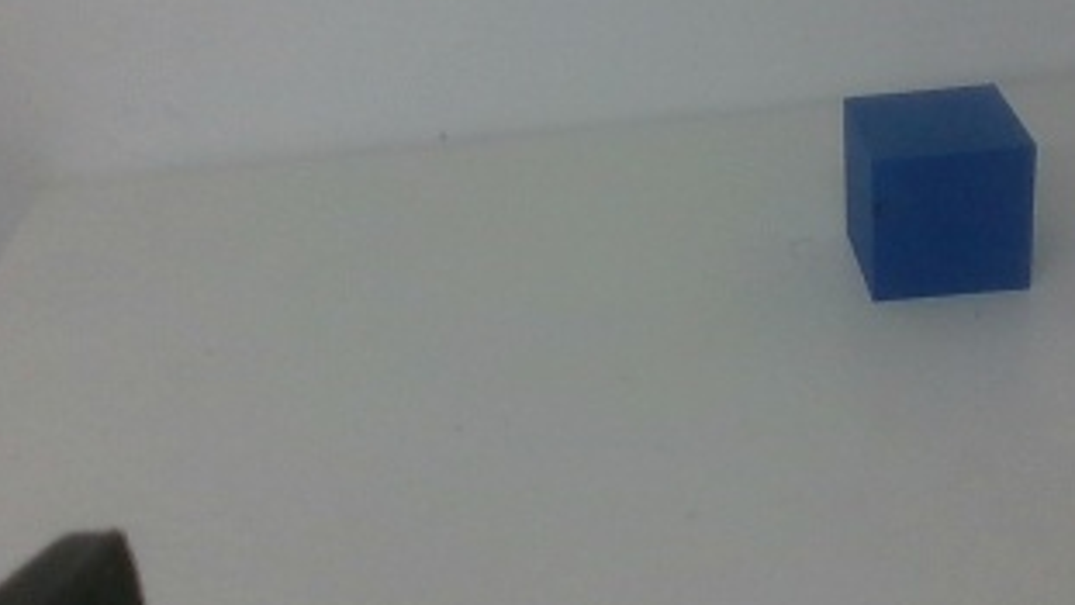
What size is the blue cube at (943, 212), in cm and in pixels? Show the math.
Real size ≈ 6.6 cm
Edge pixels: (937, 92), (947, 292)
Apparent size = √((947 - 937)² + (292 - 92)²) = 200 px
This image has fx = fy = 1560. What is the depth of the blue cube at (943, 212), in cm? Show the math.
Depth = focal length × real size / apparent size = 1560 × 6.6 / 200 = 51.5 cm
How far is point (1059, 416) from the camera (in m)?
0.43
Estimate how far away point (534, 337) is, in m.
0.50
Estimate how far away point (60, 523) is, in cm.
43.2
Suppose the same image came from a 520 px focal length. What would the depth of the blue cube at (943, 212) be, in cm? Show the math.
Depth = focal length × real size / apparent size = 520 × 6.6 / 200 = 17.2 cm
